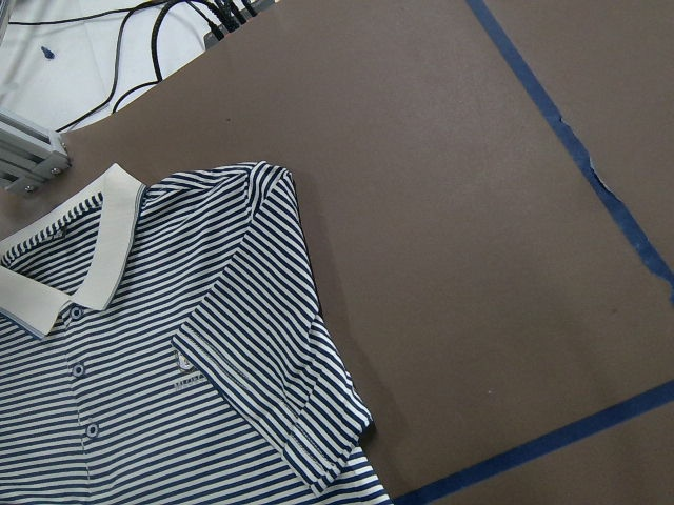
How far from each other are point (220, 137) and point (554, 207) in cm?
27.2

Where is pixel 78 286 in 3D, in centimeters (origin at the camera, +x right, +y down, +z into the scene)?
(-22.9, 3.2, 43.0)

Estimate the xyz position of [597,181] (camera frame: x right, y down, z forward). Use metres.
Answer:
(0.167, -0.045, 0.313)

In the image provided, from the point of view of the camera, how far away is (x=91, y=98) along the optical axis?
24.84 inches

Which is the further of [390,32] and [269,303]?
[390,32]

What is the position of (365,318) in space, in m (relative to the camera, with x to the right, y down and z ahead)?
(0.019, 0.047, 0.343)

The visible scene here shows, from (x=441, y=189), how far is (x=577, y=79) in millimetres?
117

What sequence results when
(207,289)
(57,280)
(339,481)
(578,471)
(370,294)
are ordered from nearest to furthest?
(578,471) < (339,481) < (370,294) < (207,289) < (57,280)

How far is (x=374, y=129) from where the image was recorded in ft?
1.22

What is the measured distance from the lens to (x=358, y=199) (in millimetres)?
364

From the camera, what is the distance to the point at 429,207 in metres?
0.34

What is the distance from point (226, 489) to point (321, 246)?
0.606 ft

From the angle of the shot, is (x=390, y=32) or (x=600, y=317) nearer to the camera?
(x=600, y=317)

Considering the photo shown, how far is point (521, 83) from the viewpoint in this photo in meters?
0.34

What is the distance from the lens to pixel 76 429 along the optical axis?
15.45 inches

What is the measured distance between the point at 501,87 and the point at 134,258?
1.051 feet

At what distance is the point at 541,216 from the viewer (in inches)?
12.57

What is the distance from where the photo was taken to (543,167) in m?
0.33

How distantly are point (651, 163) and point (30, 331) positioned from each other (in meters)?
0.50

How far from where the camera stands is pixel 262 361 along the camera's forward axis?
0.35 m

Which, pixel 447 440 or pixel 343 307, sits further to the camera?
pixel 343 307

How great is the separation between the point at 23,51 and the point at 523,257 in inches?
29.48

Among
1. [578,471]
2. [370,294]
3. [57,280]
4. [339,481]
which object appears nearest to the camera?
[578,471]
